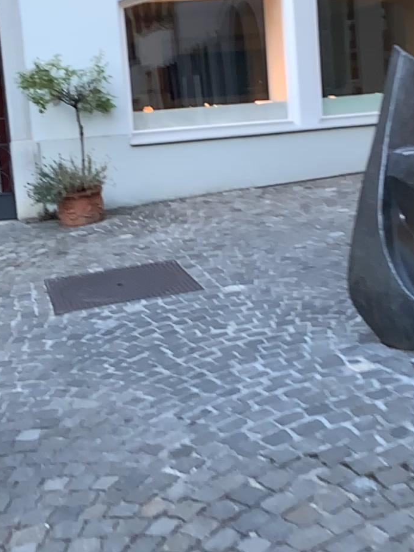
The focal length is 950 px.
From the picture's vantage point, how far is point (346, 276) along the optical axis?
3.92 m

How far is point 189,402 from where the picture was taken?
3.60m

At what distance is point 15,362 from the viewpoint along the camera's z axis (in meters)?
4.33

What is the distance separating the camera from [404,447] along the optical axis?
293 cm

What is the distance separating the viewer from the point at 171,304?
4.95m

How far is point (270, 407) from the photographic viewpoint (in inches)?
135

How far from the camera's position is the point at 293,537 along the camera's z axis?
256 cm
